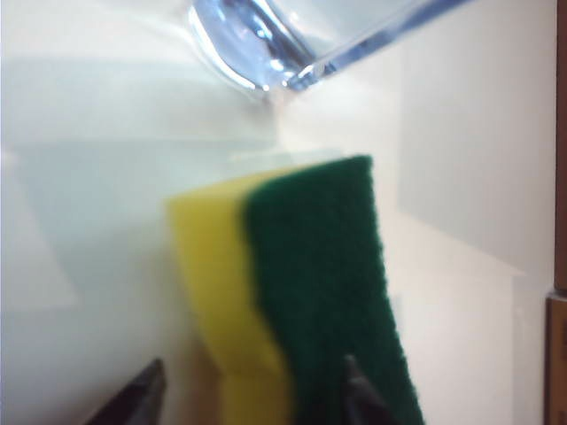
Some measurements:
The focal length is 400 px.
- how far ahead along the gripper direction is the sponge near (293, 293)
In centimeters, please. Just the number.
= 3.4
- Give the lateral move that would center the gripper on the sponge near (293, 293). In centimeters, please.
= right: 1.0
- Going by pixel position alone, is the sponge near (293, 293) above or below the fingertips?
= above
